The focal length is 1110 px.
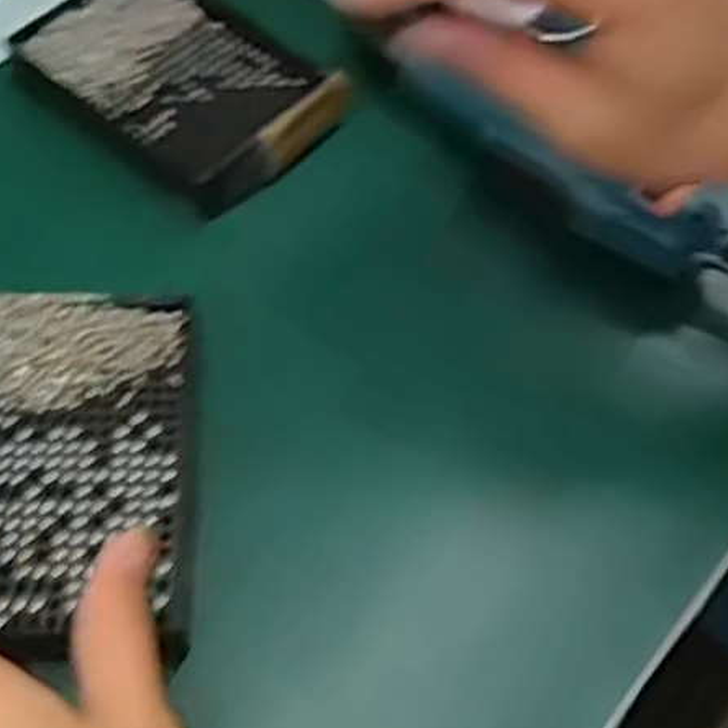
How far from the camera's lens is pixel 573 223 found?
453 mm

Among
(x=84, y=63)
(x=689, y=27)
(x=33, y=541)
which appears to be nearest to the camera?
(x=689, y=27)

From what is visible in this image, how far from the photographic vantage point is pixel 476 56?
1.150ft

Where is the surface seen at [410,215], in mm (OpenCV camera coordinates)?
(19, -63, 470)

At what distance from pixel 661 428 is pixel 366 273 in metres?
0.14

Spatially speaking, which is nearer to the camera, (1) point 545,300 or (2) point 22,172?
(1) point 545,300

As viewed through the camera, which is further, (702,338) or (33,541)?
(702,338)

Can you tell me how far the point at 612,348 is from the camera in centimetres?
47.0

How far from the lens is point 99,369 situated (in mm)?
412

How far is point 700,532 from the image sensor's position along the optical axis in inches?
20.08

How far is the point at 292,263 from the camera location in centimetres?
49.9

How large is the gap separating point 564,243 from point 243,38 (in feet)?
0.60

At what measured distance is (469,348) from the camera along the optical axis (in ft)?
1.63

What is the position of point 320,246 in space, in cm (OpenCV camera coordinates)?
(-1.9, -5.2, 49.0)

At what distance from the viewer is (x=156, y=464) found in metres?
0.39

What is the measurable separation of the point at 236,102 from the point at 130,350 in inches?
5.79

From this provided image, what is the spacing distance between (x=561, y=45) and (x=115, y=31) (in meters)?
0.26

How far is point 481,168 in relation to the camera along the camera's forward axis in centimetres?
45.1

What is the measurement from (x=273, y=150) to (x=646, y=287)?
0.541 ft

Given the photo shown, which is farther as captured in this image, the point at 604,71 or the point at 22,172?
the point at 22,172

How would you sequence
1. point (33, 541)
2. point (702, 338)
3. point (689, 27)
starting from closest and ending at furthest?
point (689, 27) → point (33, 541) → point (702, 338)

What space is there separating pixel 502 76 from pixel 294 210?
15.2 centimetres

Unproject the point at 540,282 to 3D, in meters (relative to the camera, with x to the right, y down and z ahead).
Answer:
(0.073, -0.034, 0.469)
